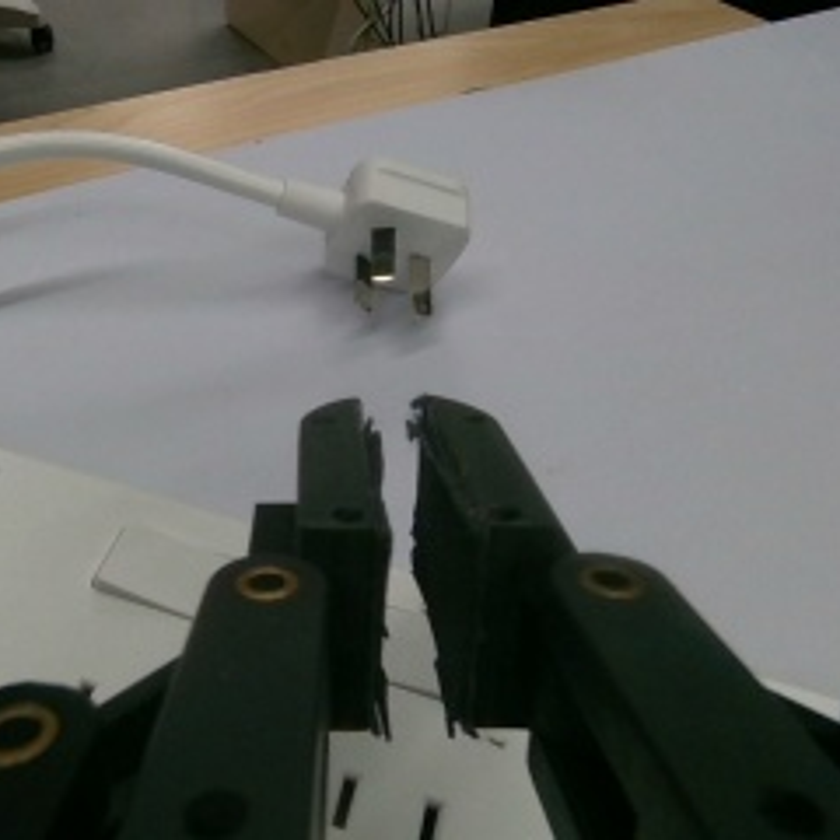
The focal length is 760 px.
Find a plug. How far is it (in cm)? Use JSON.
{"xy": [400, 225], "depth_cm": 20.7}
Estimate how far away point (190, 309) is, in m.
0.223
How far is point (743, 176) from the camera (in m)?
0.298
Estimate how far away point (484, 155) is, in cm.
29.4
